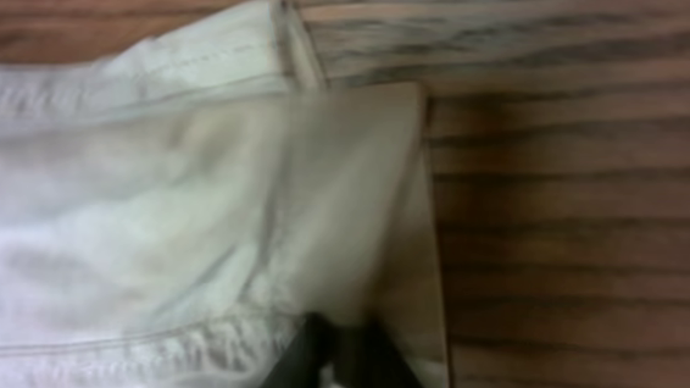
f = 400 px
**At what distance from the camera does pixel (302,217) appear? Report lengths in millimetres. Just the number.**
98

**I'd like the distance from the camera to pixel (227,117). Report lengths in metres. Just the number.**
0.097

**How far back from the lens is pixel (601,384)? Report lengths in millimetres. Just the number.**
93

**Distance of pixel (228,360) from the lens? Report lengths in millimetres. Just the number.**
109

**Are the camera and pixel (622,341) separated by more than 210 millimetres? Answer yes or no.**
no

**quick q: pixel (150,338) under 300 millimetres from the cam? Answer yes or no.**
yes

